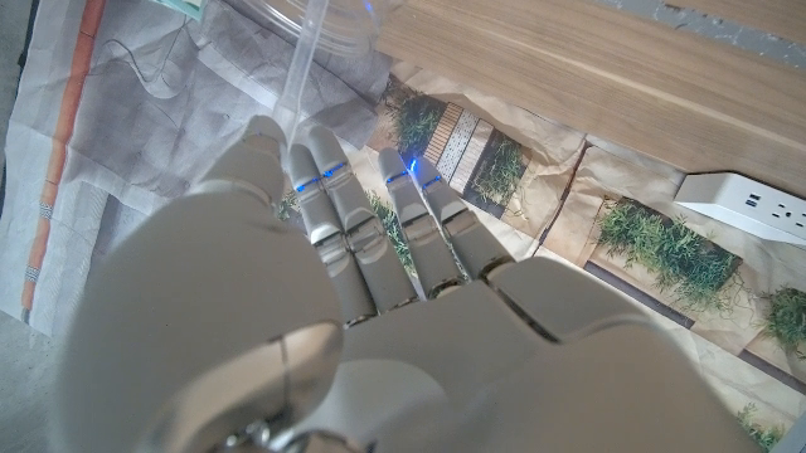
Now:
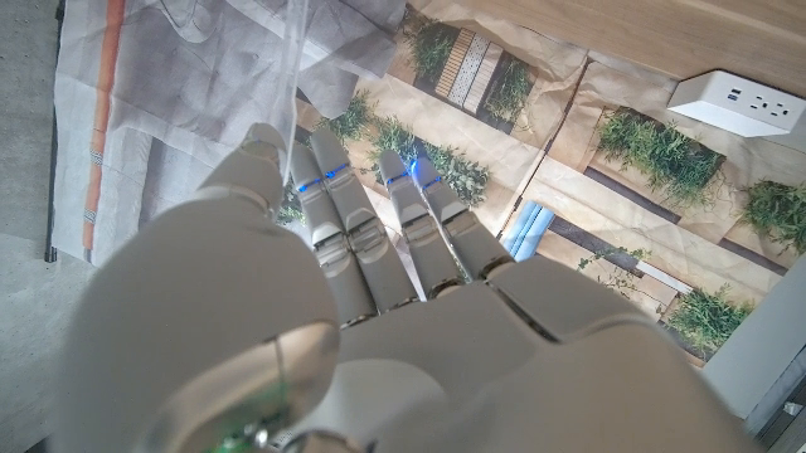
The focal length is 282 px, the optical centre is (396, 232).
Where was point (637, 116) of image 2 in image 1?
[642, 209]
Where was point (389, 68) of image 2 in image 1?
[369, 140]
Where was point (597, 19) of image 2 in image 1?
[596, 111]
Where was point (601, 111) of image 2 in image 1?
[601, 200]
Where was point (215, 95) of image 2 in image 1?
[181, 153]
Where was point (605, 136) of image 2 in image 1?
[606, 228]
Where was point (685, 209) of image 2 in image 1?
[699, 313]
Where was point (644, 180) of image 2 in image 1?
[651, 279]
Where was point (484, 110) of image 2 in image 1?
[472, 190]
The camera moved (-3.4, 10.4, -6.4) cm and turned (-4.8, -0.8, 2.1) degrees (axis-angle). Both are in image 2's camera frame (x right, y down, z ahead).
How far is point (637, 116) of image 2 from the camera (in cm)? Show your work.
Match in image 1: (642, 209)
Lens distortion: small, but non-square pixels can throw off triangulation
Estimated depth ≈ 50.2 cm
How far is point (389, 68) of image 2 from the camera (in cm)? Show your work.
Match in image 1: (369, 140)
Lens distortion: small, but non-square pixels can throw off triangulation
Estimated depth ≈ 54.8 cm
